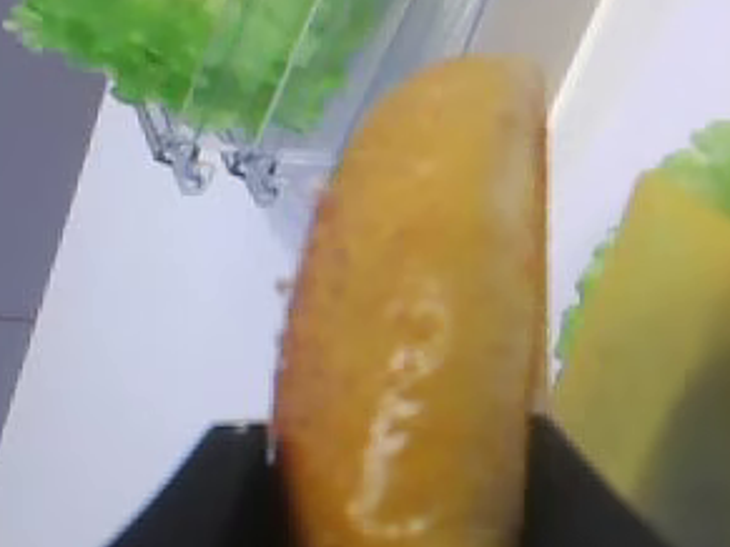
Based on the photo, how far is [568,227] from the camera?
29.3 centimetres

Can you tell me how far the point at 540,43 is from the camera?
11.57 inches

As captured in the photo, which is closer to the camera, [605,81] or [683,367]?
[683,367]

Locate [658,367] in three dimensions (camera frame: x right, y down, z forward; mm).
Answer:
(47, 15, 198)

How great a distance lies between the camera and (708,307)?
7.48 inches

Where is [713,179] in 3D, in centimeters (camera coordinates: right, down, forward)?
(6.2, -1.7, 22.0)

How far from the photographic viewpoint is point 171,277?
1.655 ft

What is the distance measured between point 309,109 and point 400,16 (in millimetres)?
35

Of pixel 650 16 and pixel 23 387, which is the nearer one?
pixel 650 16

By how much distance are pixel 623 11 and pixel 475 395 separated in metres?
0.205

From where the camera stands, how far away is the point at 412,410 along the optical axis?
0.098m

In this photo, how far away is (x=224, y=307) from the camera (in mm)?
459

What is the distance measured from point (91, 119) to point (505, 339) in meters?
0.865

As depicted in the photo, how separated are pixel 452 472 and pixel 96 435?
0.484 m

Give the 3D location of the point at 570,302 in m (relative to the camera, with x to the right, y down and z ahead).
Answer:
(0.049, 0.007, 0.290)

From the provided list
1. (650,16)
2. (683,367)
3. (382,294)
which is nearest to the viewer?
(382,294)

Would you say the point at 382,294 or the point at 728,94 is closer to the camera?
the point at 382,294

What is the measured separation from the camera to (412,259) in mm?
104

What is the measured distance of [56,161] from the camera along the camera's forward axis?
0.938m

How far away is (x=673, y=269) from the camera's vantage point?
19.7cm

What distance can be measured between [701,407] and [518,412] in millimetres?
96

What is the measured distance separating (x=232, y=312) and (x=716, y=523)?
0.944ft

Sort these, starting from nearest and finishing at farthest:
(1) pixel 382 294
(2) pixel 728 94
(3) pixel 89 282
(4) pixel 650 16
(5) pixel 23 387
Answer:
(1) pixel 382 294 → (2) pixel 728 94 → (4) pixel 650 16 → (3) pixel 89 282 → (5) pixel 23 387
